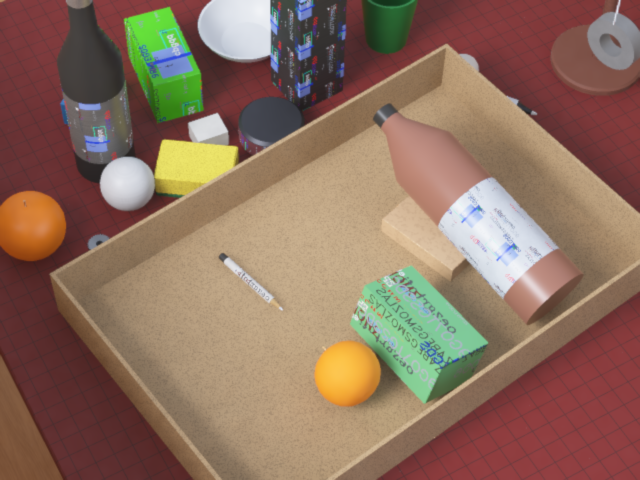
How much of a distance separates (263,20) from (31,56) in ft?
1.047

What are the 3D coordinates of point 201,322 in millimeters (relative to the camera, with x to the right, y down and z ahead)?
(-139, 97, 1660)

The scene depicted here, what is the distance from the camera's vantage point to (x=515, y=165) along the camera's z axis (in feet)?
5.936

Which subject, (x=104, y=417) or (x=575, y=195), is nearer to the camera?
(x=104, y=417)

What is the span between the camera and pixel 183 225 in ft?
5.620

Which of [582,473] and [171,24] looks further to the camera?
[171,24]

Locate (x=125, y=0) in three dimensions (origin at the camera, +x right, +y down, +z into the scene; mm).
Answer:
(-272, -335, 1977)

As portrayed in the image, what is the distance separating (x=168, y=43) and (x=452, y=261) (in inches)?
18.64

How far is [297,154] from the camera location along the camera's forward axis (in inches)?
69.77

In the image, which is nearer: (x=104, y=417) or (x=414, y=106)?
(x=104, y=417)

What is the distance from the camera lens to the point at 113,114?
66.52 inches

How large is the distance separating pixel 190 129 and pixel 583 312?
55.4 centimetres

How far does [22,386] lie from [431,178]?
1.731 feet

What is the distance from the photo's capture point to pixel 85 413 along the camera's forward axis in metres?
1.589

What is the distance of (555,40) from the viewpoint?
194.6 centimetres

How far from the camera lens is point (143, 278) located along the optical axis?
5.563ft

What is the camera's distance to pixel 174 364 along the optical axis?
162.6 centimetres
